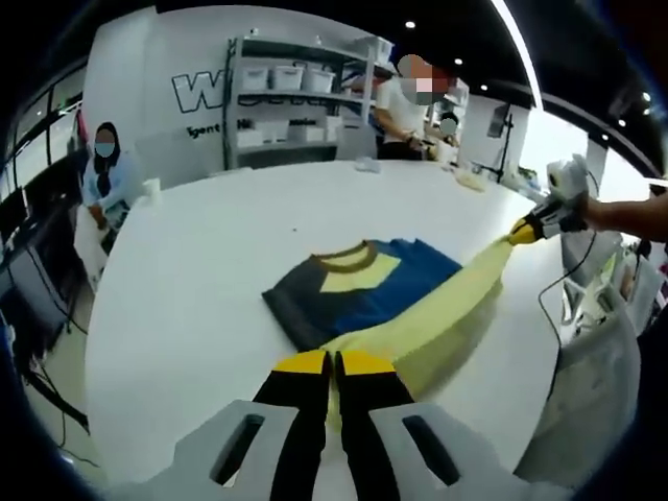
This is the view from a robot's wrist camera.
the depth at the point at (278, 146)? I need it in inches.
around 76.2 in

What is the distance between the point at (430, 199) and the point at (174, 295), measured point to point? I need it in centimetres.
around 82.8 cm

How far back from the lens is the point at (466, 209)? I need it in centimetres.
around 75.0 cm

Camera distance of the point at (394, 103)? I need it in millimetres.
around 1296 mm

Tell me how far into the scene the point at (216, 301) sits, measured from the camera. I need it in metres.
around 0.292 m

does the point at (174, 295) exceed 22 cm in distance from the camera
yep

